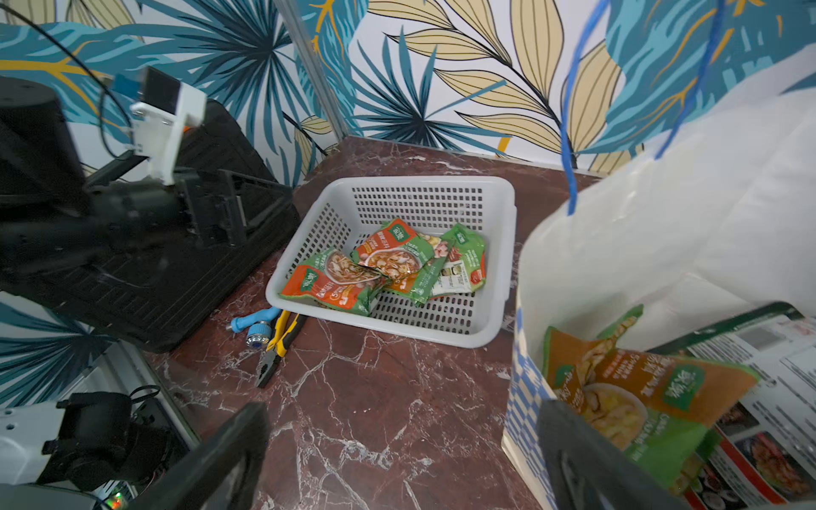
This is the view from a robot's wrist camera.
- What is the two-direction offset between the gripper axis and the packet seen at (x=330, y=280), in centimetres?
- left 11.7 centimetres; down 15.7 centimetres
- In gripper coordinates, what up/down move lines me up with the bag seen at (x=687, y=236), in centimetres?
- down 2.2 centimetres
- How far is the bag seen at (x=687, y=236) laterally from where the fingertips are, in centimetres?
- right 27.1 centimetres
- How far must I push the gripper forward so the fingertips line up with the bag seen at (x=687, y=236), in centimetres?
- 18.9 centimetres
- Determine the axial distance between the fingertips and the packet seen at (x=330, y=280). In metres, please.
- 0.329 metres
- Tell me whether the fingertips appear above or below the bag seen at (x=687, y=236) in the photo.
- below
